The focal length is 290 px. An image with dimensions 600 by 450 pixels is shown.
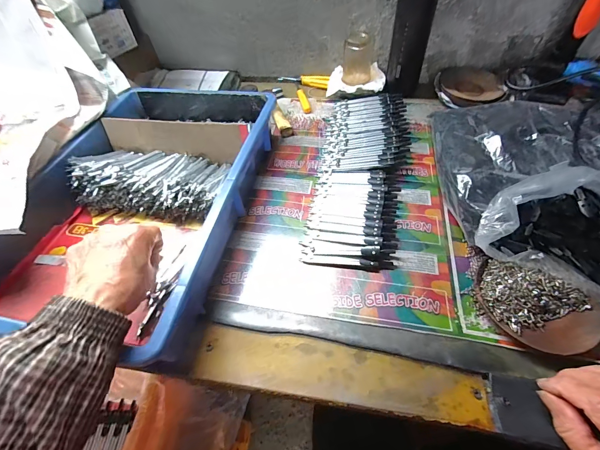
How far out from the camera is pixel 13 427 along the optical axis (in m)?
0.176

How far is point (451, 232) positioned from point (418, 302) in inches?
4.86

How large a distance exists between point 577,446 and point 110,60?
2.634ft

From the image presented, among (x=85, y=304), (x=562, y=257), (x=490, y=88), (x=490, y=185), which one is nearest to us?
(x=85, y=304)

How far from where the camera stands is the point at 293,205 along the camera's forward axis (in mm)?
437

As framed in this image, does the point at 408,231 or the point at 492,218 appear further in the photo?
the point at 408,231

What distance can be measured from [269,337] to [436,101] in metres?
0.550

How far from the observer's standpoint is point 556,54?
0.525 m

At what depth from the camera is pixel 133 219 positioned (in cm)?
43.2

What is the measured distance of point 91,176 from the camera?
419mm

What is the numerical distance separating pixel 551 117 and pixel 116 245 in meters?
0.584

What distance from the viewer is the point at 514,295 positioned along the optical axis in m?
0.308

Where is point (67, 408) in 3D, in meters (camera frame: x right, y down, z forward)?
(-0.154, 0.121, 0.191)

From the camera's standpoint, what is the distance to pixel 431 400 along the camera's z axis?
0.272m

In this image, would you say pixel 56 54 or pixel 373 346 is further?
pixel 56 54

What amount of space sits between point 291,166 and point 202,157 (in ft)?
0.478

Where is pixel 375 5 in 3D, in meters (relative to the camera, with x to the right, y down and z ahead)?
(0.143, -0.411, 0.542)

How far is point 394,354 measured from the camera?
299 mm

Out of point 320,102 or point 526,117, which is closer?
point 526,117

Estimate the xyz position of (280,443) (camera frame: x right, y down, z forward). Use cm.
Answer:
(-5.3, 58.8, 77.6)

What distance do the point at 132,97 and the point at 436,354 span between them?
61.9 cm

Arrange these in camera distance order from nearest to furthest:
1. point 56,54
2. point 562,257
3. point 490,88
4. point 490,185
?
point 562,257 < point 490,185 < point 56,54 < point 490,88

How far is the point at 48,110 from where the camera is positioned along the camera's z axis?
0.457m
